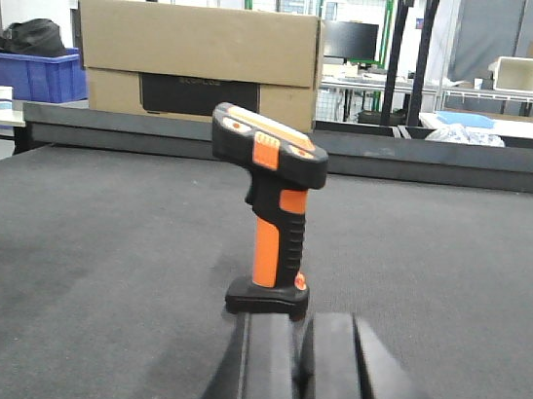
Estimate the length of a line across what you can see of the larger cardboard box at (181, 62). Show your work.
Real size ≈ 47.5 cm
Edges: (83, 54), (320, 74)
Size in the image = √((320 - 83)² + (74 - 54)²) = 238 px
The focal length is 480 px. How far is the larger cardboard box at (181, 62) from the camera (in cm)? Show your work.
Depth = focal length × real size / size in the image = 480 × 47.5 / 238 = 95.8 cm
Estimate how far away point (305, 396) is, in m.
0.085
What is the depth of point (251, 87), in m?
0.980
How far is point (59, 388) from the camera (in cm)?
33.8
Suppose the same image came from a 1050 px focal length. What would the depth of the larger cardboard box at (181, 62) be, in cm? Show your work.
Depth = focal length × real size / size in the image = 1050 × 47.5 / 238 = 209.6 cm
